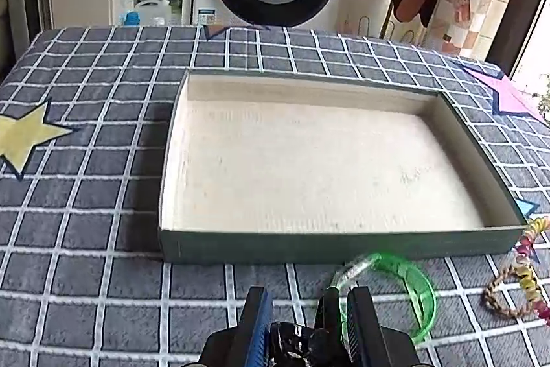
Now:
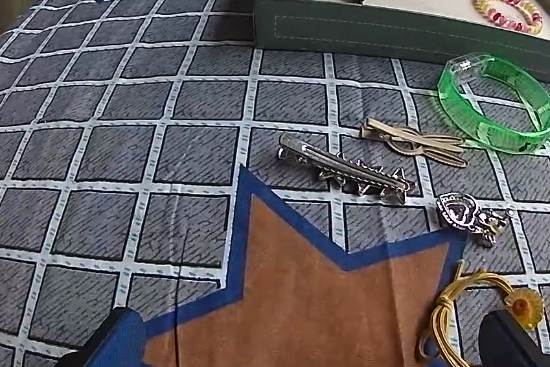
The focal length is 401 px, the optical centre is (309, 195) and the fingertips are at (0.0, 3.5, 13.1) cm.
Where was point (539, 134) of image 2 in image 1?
[419, 330]
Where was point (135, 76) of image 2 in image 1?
[63, 294]
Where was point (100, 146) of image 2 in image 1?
out of view
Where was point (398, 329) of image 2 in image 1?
out of view
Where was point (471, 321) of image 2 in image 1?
out of view
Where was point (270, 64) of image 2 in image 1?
[178, 284]
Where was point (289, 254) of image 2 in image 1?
out of view
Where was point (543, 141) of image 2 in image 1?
[423, 335]
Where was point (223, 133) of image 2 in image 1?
out of view
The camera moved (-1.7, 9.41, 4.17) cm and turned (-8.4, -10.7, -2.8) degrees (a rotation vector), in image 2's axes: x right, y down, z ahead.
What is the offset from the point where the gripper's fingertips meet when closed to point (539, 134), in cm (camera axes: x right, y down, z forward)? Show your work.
Match in image 1: (419, 330)
Lens distortion: too large to triangulate
Depth ≈ 18.9 cm
Right of the camera ≈ 12.4 cm
Down from the camera ≈ -3.3 cm
Offset = (right, down, depth) − fingertips = (12.4, -3.3, 18.9) − (0.0, 3.5, 13.1) = (12.4, -6.8, 5.8) cm
Between the fingers? no
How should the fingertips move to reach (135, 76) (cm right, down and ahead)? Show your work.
Match in image 1: (63, 294)
Lens distortion: too large to triangulate
Depth ≈ 21.6 cm
Right of the camera ≈ -10.4 cm
Down from the camera ≈ -7.1 cm
Offset = (right, down, depth) − fingertips = (-10.4, -7.1, 21.6) − (0.0, 3.5, 13.1) = (-10.4, -10.6, 8.5) cm
Between the fingers? no
